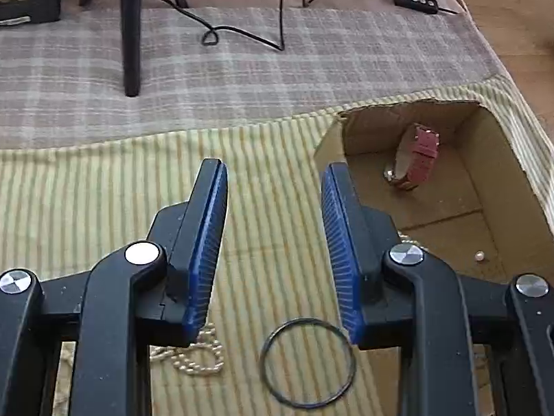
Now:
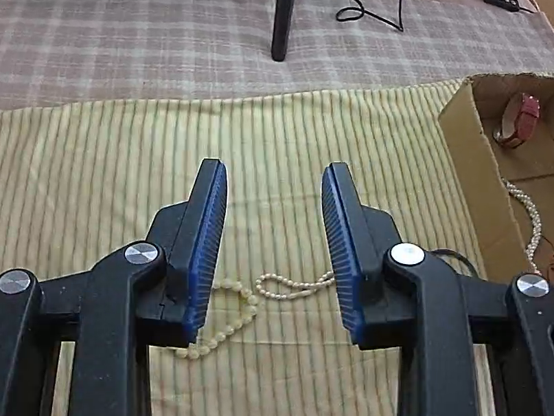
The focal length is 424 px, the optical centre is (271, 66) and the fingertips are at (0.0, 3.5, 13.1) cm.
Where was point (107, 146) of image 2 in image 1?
out of view
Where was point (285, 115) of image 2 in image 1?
[125, 163]
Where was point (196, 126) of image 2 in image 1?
[31, 179]
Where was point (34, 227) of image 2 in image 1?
out of view
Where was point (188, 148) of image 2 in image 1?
[21, 204]
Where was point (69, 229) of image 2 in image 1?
out of view
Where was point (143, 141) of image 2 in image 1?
out of view
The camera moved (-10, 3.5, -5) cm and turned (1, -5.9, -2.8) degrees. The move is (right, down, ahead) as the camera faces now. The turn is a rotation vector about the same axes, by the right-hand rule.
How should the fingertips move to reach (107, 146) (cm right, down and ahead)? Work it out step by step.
Same point in image 1: out of view, so can't triangulate
Depth by eye ~ 32.3 cm
Right of the camera ~ -13.4 cm
Down from the camera ~ 6.5 cm
From the fingertips = (right, down, depth) - fingertips = (-13.4, 6.5, 32.3) - (0.0, 3.5, 13.1) = (-13.4, 3.0, 19.2) cm
If I closed now, would that point be between the fingertips? no
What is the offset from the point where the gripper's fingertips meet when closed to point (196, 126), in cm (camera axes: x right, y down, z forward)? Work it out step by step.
Same point in image 1: (31, 179)
Lens distortion: too large to triangulate
Depth by eye ~ 35.4 cm
Right of the camera ~ -6.4 cm
Down from the camera ~ 5.1 cm
From the fingertips = (right, down, depth) - fingertips = (-6.4, 5.1, 35.4) - (0.0, 3.5, 13.1) = (-6.4, 1.6, 22.3) cm
If I closed now, would that point be between the fingertips? no
